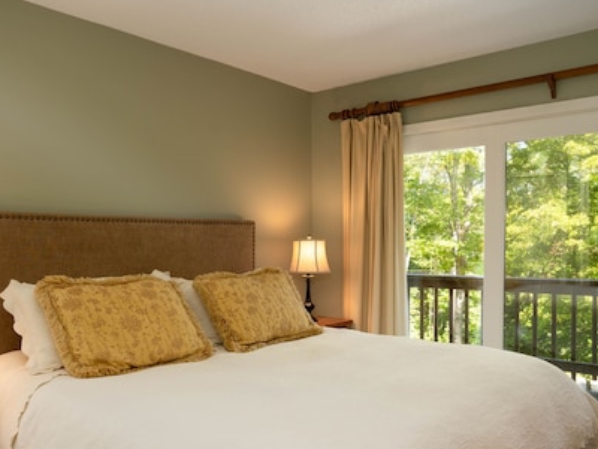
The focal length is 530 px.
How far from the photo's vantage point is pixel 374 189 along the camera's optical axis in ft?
13.9

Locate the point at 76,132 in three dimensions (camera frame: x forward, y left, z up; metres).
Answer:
(2.99, 1.28, 0.53)

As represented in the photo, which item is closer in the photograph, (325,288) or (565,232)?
(565,232)

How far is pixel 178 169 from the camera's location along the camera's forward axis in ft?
11.6

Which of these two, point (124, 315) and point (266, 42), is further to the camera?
point (266, 42)

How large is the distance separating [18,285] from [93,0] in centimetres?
155

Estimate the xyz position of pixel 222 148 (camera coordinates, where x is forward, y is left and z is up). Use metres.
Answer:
(3.86, 0.57, 0.55)

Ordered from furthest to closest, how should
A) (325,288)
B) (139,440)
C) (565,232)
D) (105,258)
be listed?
(325,288) > (565,232) > (105,258) > (139,440)

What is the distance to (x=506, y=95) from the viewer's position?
3.74 metres

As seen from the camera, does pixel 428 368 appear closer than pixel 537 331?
Yes

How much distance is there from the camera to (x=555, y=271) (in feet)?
11.8

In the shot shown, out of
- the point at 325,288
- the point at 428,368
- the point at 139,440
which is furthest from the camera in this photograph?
the point at 325,288

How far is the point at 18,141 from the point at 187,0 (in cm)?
117

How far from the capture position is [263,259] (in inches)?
165

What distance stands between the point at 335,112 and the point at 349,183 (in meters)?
0.62

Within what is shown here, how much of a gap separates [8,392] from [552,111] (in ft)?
11.4

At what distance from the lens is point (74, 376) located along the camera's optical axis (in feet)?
6.82

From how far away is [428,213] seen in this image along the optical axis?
4.13 m

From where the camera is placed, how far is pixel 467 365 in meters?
2.31

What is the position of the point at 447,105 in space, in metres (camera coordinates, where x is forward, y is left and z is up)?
(3.99, -1.09, 0.87)

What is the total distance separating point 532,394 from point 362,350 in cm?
81

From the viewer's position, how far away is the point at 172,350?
2386mm

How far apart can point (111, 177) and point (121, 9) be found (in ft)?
3.09
